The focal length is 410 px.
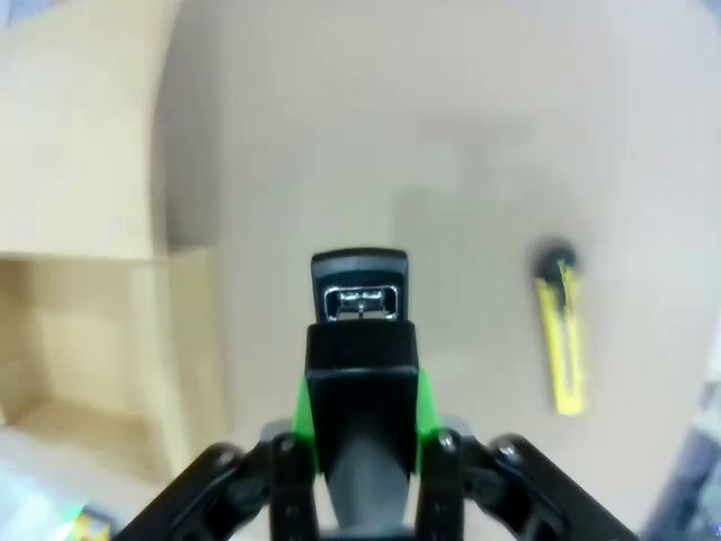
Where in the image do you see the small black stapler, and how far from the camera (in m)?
[358, 295], 0.126 m

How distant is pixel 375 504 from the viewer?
11.4 cm

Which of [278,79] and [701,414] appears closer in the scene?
[278,79]

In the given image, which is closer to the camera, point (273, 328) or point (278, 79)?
point (278, 79)

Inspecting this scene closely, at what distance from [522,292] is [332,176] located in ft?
0.568

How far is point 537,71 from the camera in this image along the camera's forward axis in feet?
0.876

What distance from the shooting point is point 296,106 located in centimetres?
28.5

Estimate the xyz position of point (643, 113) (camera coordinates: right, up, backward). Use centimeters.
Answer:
(23.9, 14.0, -26.7)

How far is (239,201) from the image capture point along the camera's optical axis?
0.303 meters

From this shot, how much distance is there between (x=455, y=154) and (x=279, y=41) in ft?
0.527

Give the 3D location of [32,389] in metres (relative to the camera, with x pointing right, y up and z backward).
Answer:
(-0.349, -0.118, -0.320)

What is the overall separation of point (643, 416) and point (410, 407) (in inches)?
14.62

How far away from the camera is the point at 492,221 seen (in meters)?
0.297

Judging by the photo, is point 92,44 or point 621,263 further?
point 621,263

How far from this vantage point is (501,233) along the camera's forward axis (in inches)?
11.79

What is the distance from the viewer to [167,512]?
76mm

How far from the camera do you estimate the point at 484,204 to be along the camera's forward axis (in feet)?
0.967

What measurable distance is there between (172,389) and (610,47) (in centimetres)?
42.6
